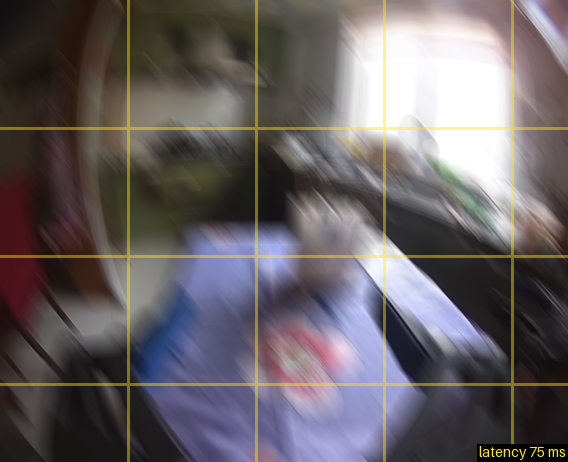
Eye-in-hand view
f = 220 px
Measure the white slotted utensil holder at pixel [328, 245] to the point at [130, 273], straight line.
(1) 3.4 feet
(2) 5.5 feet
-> 2
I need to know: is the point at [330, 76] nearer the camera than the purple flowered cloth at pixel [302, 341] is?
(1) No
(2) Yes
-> 1
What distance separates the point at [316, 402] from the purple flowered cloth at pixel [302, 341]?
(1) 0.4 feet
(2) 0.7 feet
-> 1
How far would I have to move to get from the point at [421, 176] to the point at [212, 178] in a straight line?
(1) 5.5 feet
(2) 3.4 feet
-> 1
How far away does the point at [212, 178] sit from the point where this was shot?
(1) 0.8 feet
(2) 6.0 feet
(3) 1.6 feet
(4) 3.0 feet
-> 2
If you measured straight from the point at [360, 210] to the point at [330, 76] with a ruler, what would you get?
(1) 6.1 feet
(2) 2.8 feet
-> 1
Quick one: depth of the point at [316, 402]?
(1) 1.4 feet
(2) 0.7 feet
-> 2
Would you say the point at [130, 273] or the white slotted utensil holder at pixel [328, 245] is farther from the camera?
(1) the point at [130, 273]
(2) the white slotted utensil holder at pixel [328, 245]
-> 1
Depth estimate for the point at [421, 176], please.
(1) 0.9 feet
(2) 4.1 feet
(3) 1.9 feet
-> 2
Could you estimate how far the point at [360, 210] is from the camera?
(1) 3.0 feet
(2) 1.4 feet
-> 2
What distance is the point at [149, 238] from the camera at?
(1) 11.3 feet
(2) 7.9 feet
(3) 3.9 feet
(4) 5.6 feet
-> 4
